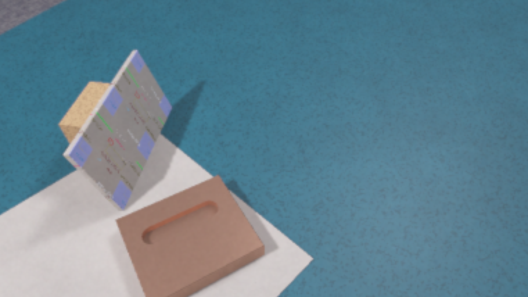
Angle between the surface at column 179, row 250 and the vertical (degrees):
90
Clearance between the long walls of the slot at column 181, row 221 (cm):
1.7
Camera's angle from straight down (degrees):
43
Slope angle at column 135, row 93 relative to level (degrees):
74
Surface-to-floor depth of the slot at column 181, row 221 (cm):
0.6
